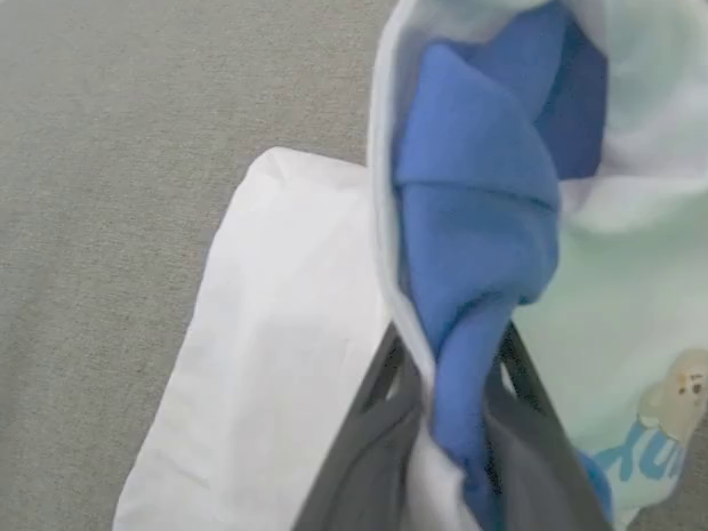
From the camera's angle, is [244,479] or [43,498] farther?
[43,498]

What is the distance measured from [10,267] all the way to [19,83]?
20.2cm

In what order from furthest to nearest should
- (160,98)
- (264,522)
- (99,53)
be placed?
(99,53), (160,98), (264,522)

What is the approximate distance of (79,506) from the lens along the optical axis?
10.77 inches

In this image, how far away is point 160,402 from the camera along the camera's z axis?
0.887 feet

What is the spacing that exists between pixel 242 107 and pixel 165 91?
0.239ft

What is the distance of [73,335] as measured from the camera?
1.028 feet

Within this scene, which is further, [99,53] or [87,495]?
[99,53]

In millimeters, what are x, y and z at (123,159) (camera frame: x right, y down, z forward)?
(-136, -64, 363)

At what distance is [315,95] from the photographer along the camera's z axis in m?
0.321

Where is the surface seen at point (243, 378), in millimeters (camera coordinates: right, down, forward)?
(-44, 46, 243)

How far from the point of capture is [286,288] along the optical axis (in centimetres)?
25.0

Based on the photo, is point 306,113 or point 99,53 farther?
point 99,53

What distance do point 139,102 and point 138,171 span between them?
0.067m

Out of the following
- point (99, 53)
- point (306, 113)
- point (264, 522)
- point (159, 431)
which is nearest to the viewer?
point (264, 522)

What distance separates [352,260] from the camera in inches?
9.35

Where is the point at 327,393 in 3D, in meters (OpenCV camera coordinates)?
(-0.010, 0.049, 0.221)

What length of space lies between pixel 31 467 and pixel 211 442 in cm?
11.0

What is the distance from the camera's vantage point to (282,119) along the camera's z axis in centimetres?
32.2

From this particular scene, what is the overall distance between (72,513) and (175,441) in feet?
0.211

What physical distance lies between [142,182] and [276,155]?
9.9cm

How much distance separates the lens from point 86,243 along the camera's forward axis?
33.8cm

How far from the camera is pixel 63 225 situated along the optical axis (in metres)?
0.355
